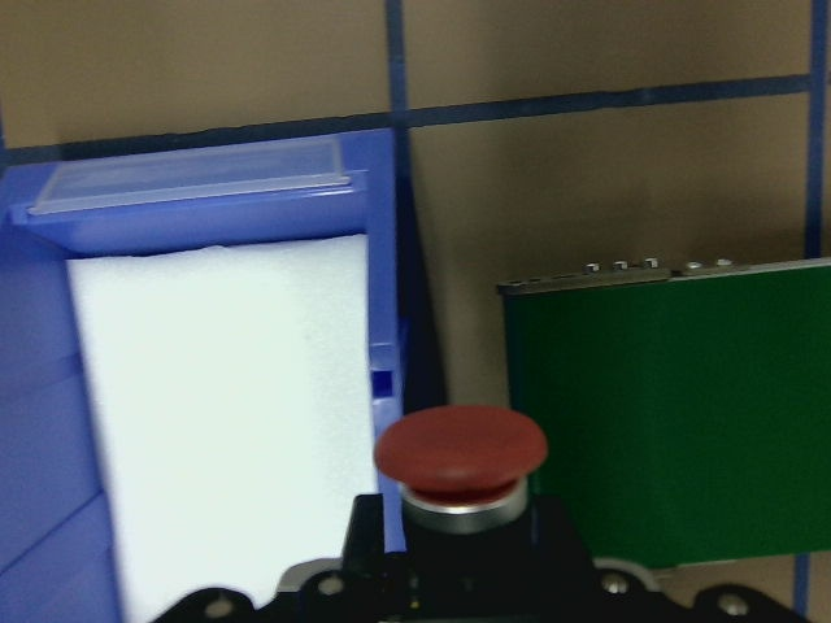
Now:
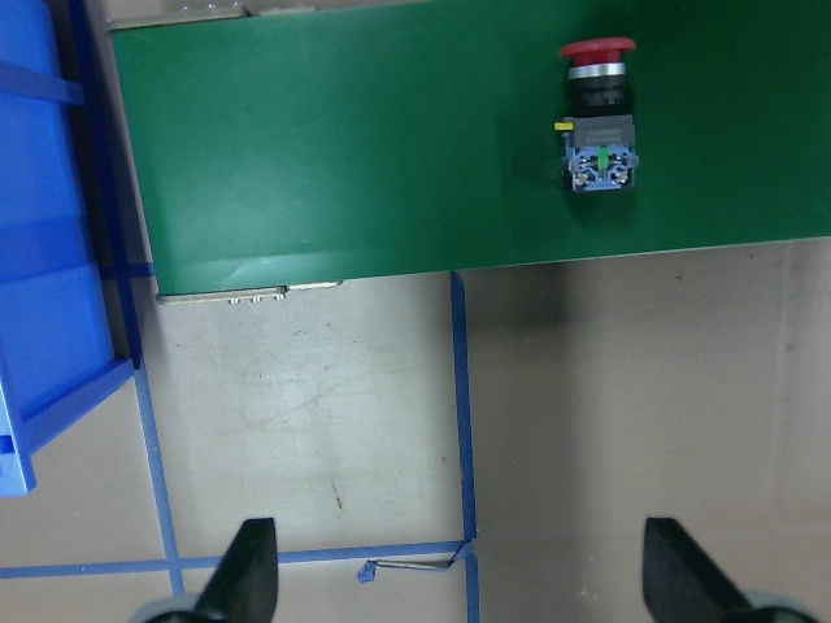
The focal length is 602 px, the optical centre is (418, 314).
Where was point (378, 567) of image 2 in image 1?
out of view
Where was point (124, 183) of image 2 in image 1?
hidden
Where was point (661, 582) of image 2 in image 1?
on the gripper
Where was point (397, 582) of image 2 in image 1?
out of view
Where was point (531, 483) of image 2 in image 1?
out of view
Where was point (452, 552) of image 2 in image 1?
out of view
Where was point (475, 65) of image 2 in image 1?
out of view
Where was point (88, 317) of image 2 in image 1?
hidden
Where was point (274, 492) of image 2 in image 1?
out of view
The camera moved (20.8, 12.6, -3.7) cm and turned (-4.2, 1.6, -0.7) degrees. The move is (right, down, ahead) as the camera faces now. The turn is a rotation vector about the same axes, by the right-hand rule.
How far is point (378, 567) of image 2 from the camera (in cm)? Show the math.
Same point in image 1: out of view, so can't triangulate
Depth ≈ 48.5 cm
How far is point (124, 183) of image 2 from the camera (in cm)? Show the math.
Same point in image 1: hidden, so can't triangulate
Depth ≈ 41.8 cm
